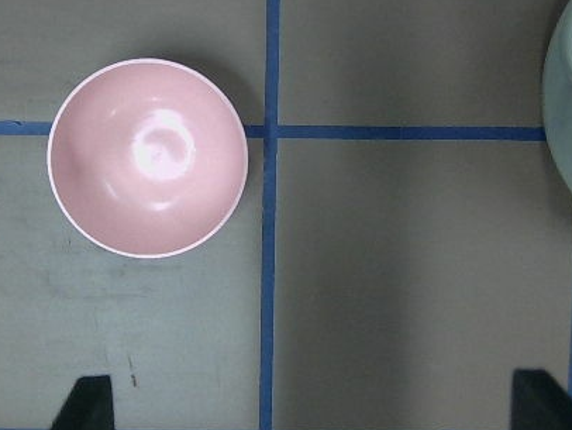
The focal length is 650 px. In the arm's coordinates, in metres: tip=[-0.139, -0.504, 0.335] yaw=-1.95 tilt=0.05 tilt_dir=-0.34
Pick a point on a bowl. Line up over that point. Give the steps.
Bowl: at (147, 158)
Spot straight below the gripper: (273, 202)
Offset right in the picture ≈ -0.094 m
Offset up in the picture ≈ 0.034 m
Picture right, in the arm's axes = (cos(yaw), sin(yaw)) = (cos(-1.95), sin(-1.95)) = (-0.370, -0.929)
Picture up, in the arm's axes = (-sin(yaw), cos(yaw)) = (0.929, -0.370)
Move = offset right × picture right + offset up × picture up = -0.094 × (-0.370, -0.929) + 0.034 × (0.929, -0.370) = (0.066, 0.075) m
New position = tip + move = (-0.139, -0.504) + (0.066, 0.075) = (-0.073, -0.429) m
Distance to move = √(0.066² + 0.075²) = 0.100 m
Already lined up (within 0.02 m)? 0.100 ≥ 0.02, so no
